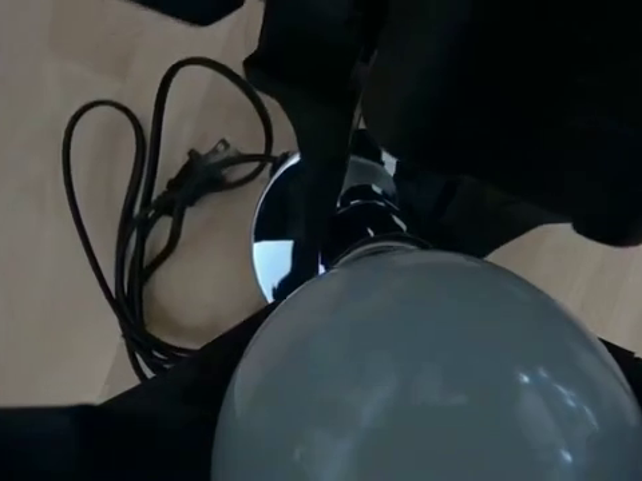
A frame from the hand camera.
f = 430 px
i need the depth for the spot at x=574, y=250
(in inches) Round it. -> 10 in
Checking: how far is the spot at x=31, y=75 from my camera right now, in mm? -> 237 mm
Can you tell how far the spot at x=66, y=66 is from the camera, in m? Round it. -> 0.24 m
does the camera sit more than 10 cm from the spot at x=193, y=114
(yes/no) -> Yes
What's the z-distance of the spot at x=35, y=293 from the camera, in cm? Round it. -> 25 cm
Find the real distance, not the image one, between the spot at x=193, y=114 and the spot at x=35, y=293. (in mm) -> 130 mm
